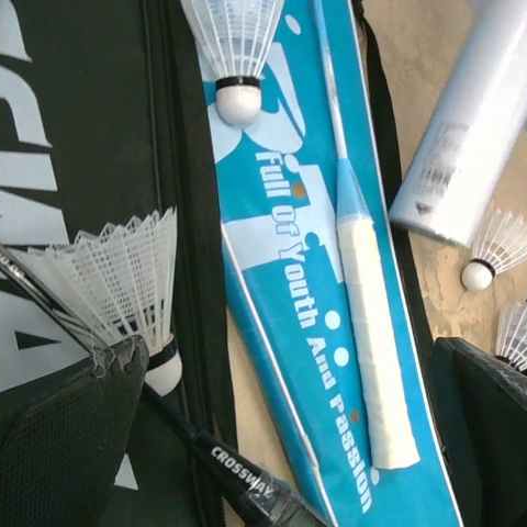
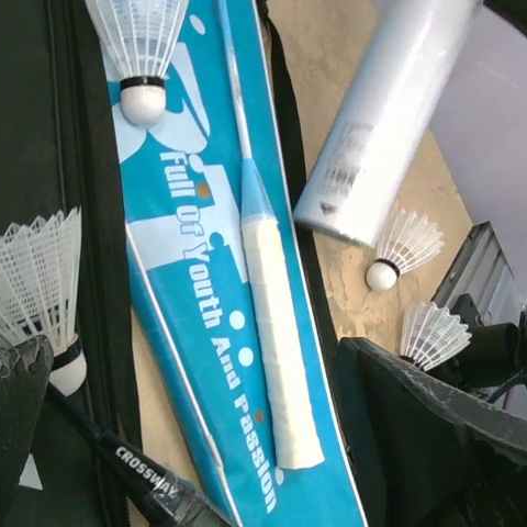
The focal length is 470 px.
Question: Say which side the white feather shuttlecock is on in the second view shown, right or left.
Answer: right

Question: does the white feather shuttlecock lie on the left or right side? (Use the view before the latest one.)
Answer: right

